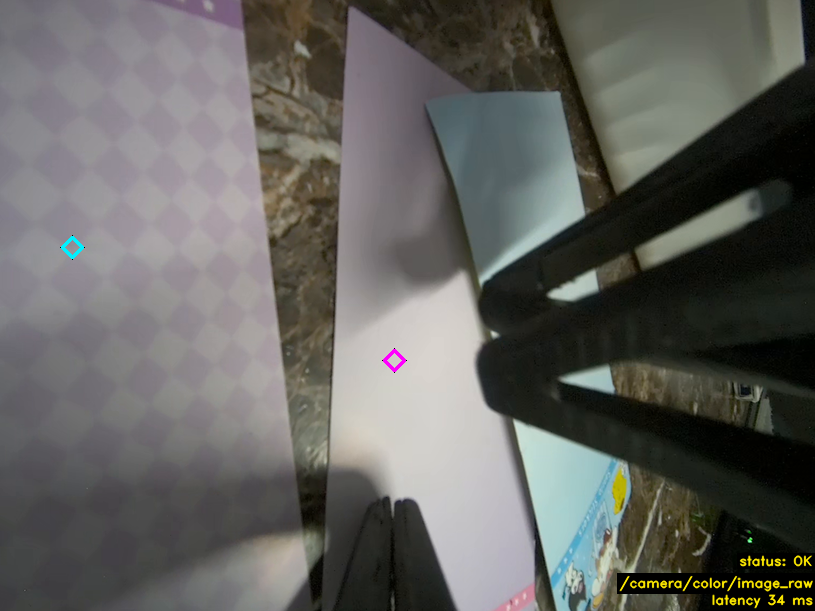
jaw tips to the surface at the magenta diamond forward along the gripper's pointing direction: 0.023 m
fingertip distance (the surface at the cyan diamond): 0.087 m
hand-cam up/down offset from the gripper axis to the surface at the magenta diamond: 0.030 m up
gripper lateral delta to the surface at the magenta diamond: 0.002 m right
